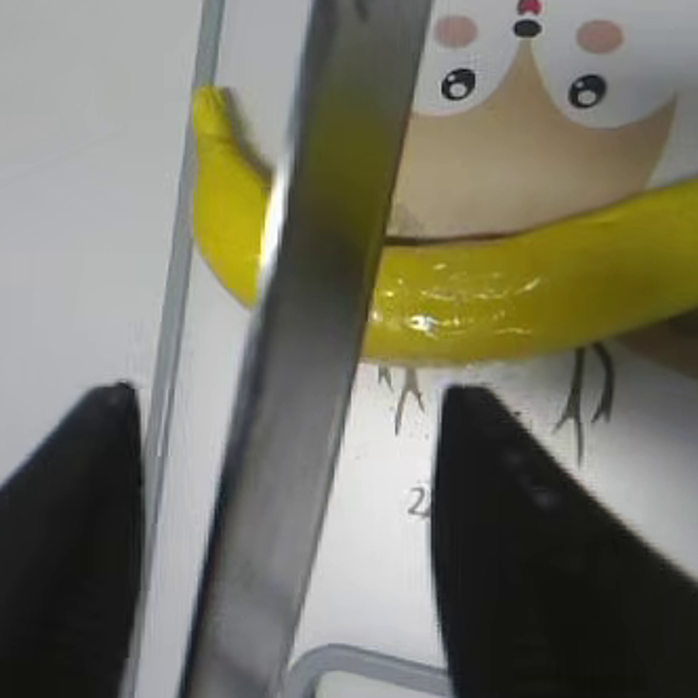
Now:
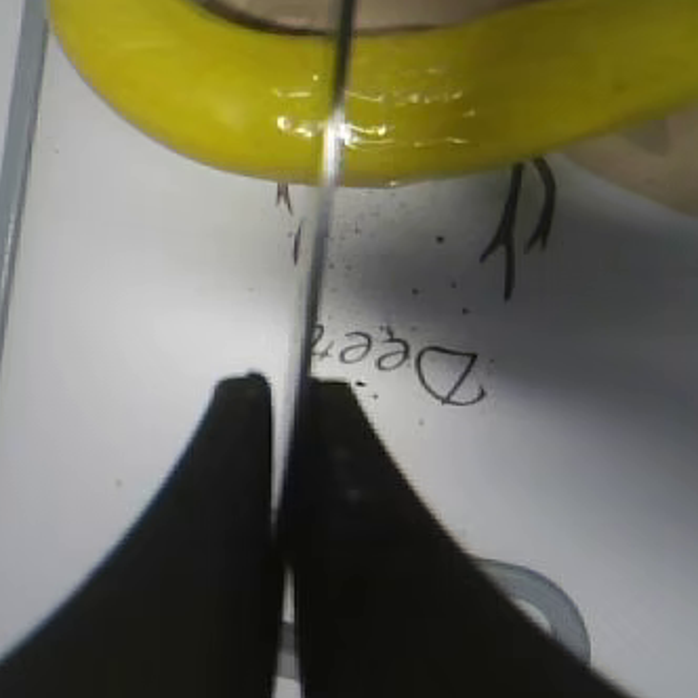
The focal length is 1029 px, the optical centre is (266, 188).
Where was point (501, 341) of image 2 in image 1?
hidden
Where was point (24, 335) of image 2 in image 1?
[171, 493]
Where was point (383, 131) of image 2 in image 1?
[456, 323]
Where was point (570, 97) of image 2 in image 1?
[608, 295]
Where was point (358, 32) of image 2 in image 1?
[439, 238]
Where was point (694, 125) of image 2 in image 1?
out of view
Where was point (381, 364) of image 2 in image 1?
hidden
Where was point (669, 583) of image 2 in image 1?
out of view
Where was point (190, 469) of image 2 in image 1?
on the gripper
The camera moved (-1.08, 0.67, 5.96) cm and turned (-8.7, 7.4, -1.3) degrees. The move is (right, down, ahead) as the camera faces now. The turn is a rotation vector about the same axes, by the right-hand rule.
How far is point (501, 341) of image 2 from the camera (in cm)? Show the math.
In image 1: hidden, so can't triangulate
Depth: about 24.8 cm
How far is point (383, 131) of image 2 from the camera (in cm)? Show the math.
In image 1: (456, 323)
Lens distortion: small
Corrected for the turn = (456, 323) rotated by (8.7, -7.4, 1.3) degrees = (319, 168)
Disparity in x = 319 - 383 = -64 px
Pixels from centre = 319 - 266 = 53 px
Depth = (focal length * move right - pixels from centre * move ahead) / disparity = (1029 * (-1.08) - 53 * 5.96) / (-64) = (-1111.32 - 315.88) / (-64) = -1427.2 / (-64) = 22.3 cm
